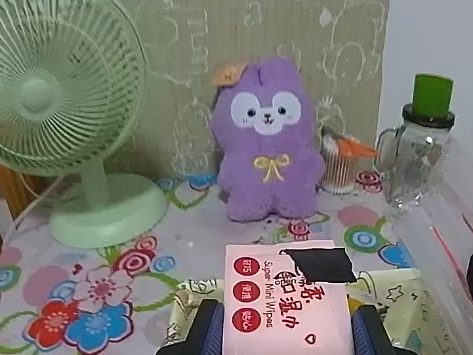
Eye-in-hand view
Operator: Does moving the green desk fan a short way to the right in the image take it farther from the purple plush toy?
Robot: No
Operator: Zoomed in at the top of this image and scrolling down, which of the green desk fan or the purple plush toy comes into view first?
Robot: The green desk fan
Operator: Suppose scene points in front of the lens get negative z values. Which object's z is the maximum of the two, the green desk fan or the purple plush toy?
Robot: The green desk fan
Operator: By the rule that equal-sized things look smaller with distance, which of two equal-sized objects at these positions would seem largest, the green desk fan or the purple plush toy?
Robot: The green desk fan
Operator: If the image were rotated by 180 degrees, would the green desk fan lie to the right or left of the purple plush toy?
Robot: Right
